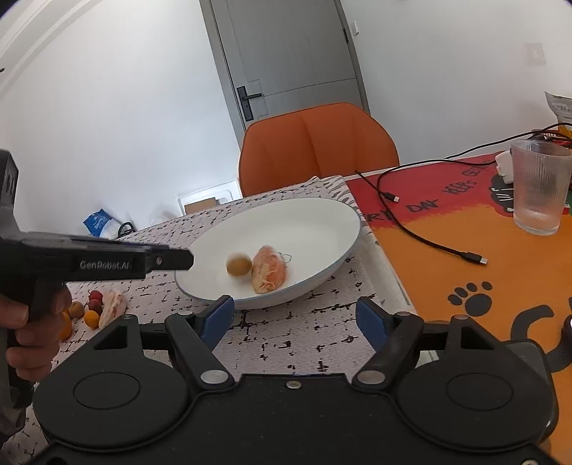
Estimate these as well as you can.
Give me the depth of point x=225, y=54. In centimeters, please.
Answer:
About 138.3cm.
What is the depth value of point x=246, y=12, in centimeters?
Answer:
About 125.5cm.
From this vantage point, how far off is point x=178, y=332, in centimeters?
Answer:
About 7.6cm.
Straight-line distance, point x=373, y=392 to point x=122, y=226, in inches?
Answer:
About 84.3in.
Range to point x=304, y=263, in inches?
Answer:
About 11.1in.
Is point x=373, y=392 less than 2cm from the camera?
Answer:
No.
